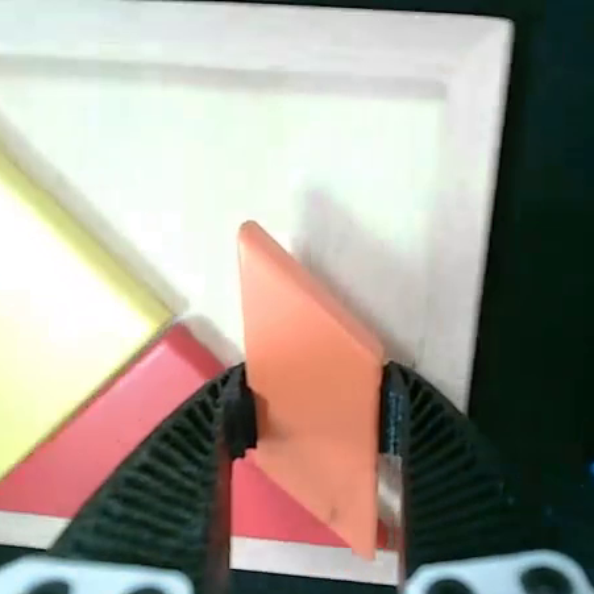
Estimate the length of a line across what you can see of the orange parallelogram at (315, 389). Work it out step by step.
True size ≈ 2.7 cm
Endpoints: (253, 393), (380, 386)
Size in pixels = √((380 − 253)² + (393 − 386)²) = 127 px
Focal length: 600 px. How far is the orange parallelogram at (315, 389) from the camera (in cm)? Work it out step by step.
Distance = focal length × true size / size in pixels = 600 × 2.7 / 127 = 12.8 cm
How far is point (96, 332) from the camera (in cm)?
13.5
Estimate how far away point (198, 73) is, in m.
0.12
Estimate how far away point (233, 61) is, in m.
0.11
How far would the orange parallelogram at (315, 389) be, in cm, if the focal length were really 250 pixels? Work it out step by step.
Distance = focal length × true size / size in pixels = 250 × 2.7 / 127 = 5.3 cm
